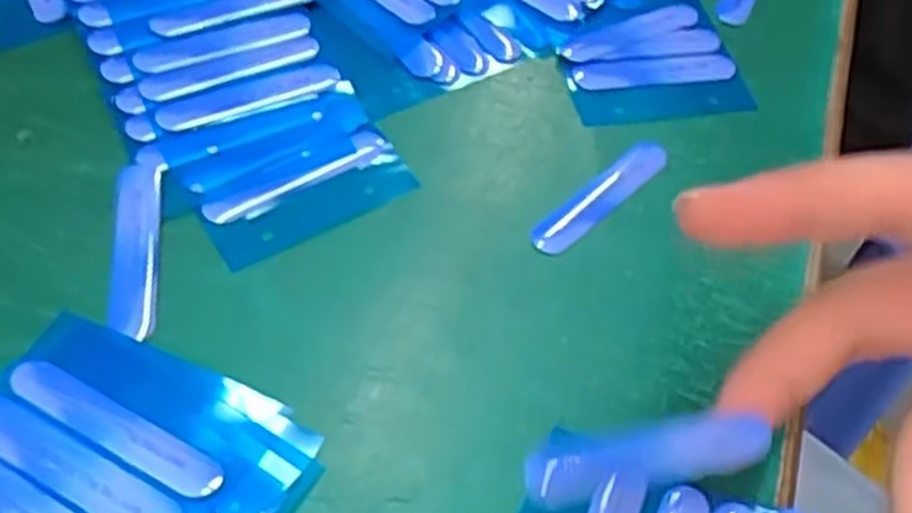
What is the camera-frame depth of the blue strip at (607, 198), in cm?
23.6
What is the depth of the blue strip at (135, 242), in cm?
21.5
